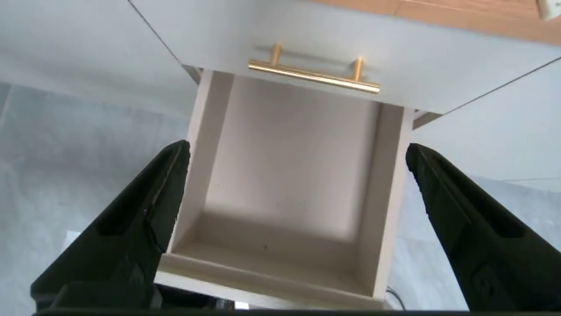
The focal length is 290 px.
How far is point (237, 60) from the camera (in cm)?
34.7
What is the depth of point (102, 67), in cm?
48.0
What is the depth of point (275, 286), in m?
0.434
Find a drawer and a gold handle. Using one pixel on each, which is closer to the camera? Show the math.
Drawer: pixel (435, 65), depth ≈ 27.3 cm
Gold handle: pixel (272, 67), depth ≈ 31.4 cm
Compare the depths: 27.3 < 31.4
Answer: drawer
